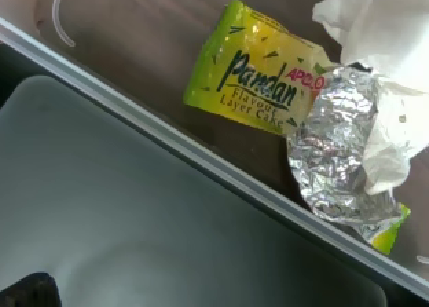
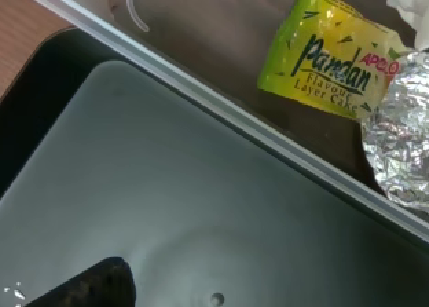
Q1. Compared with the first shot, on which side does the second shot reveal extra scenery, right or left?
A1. left

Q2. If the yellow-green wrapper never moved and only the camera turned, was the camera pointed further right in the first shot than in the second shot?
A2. yes

